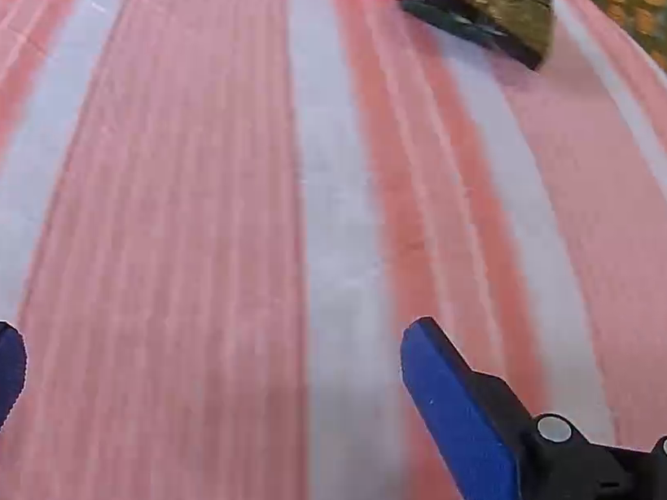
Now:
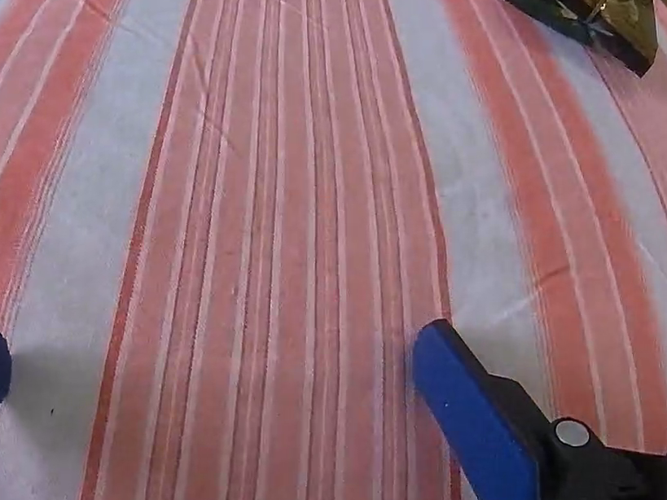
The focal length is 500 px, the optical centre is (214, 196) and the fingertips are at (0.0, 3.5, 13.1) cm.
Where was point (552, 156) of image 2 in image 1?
[422, 149]
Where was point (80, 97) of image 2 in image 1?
[17, 118]
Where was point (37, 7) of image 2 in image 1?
out of view
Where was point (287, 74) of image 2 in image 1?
[186, 91]
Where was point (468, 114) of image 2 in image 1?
[342, 116]
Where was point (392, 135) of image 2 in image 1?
[266, 139]
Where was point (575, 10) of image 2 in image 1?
[466, 16]
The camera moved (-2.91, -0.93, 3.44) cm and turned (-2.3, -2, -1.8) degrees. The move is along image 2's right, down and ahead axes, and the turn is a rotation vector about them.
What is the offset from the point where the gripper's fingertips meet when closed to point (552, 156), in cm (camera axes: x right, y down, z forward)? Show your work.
Same point in image 1: (422, 149)
Lens distortion: too large to triangulate
Estimated depth ≈ 14.7 cm
Right of the camera ≈ 12.0 cm
Down from the camera ≈ -1.4 cm
From the fingertips = (right, down, depth) - fingertips = (12.0, -1.4, 14.7) - (0.0, 3.5, 13.1) = (12.0, -4.9, 1.6) cm
Would the fingertips close on that exact spot? no
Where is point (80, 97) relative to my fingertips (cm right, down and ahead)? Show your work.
Same point in image 1: (17, 118)
Lens distortion: too large to triangulate
Estimated depth ≈ 16.0 cm
Right of the camera ≈ -4.5 cm
Down from the camera ≈ -3.3 cm
From the fingertips = (right, down, depth) - fingertips = (-4.5, -3.3, 16.0) - (0.0, 3.5, 13.1) = (-4.5, -6.8, 2.9) cm
Would the fingertips close on that exact spot? no
